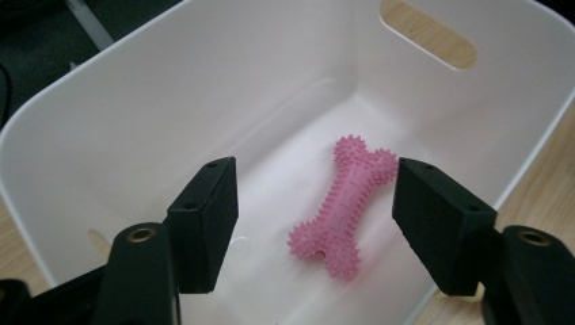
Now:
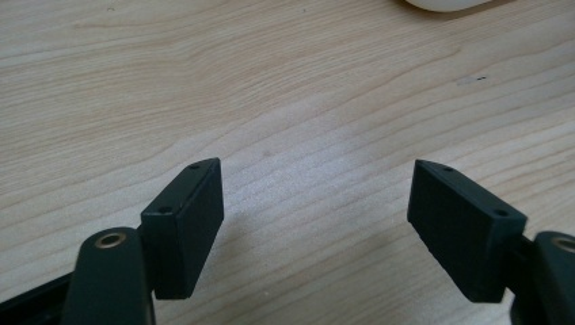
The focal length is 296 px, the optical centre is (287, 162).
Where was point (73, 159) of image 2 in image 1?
out of view
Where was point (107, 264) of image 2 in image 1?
on the gripper
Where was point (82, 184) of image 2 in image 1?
out of view
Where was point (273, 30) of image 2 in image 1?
out of view
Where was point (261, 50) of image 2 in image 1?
out of view
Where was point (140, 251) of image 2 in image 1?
on the gripper
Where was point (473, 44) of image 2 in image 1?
out of view
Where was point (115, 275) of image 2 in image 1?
on the gripper
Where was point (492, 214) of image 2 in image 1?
on the gripper
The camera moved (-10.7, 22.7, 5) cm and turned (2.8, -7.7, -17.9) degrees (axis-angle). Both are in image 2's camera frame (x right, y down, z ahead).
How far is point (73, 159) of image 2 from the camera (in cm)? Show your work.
Same point in image 1: out of view, so can't triangulate
Depth ≈ 12.7 cm
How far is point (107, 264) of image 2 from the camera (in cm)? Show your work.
Same point in image 1: it moves with the camera, so can't triangulate
Depth ≈ 5.7 cm
